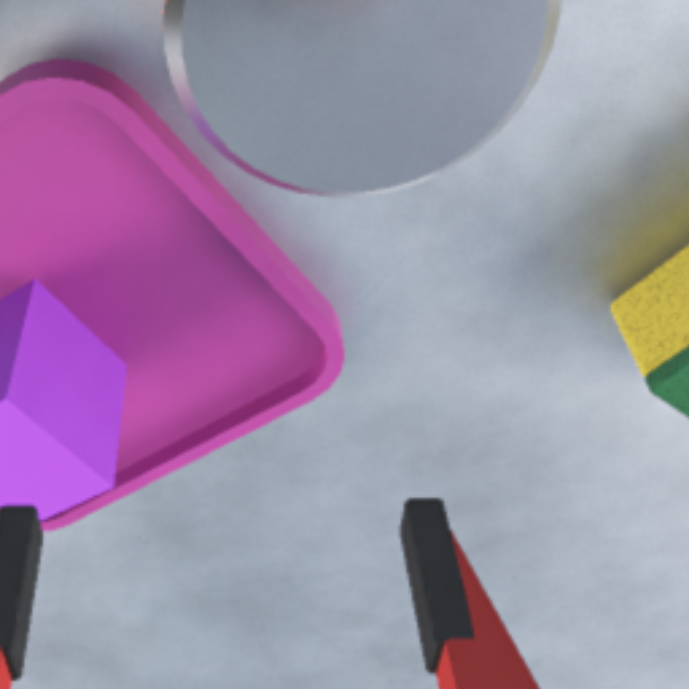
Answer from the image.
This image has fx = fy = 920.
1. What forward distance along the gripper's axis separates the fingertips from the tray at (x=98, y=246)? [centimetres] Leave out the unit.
13.2
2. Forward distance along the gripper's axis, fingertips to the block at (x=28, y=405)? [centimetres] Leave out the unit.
8.5
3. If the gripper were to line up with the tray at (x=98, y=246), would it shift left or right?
left
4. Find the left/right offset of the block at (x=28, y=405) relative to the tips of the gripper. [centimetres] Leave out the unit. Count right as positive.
-5.1
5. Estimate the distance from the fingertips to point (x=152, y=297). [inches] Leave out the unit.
5.8
